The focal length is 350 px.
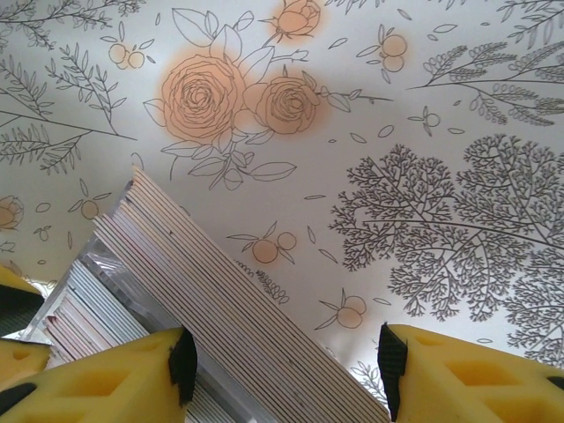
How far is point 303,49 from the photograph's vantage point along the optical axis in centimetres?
15.4

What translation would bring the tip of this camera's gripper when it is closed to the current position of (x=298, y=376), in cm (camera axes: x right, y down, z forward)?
(0.3, 1.0, 0.0)

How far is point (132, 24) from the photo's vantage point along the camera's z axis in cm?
16.4

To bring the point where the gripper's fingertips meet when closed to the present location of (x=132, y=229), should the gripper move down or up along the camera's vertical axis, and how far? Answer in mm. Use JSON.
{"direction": "up", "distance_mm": 30}

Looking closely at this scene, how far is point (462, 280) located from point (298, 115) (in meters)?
0.10

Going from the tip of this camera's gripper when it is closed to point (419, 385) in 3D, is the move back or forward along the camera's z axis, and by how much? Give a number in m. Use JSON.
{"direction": "back", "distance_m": 0.024}

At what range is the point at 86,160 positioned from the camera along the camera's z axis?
16.8cm

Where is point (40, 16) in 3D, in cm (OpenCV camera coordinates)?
(-12.2, -9.7, 17.0)

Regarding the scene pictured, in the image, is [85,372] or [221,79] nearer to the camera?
[85,372]

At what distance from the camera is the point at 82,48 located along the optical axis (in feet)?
0.55

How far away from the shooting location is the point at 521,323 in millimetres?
144

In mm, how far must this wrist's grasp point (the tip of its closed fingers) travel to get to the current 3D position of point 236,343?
15

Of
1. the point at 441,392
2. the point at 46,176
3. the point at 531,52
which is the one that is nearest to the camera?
the point at 441,392

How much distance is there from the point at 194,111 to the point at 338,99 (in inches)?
2.64

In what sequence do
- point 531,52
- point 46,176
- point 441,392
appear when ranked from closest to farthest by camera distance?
point 441,392 → point 531,52 → point 46,176

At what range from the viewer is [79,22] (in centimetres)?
16.8

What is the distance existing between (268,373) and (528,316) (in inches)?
4.66

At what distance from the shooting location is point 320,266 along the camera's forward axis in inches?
6.08

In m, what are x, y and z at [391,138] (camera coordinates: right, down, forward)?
(0.047, -0.032, 0.150)

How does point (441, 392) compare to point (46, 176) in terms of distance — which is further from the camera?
point (46, 176)

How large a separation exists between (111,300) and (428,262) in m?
0.12

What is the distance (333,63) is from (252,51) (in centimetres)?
3.8

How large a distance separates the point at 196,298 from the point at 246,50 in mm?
115

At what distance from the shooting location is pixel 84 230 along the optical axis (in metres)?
0.17

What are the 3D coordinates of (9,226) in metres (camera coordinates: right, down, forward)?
(-0.141, 0.008, 0.174)

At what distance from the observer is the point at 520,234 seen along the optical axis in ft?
0.47
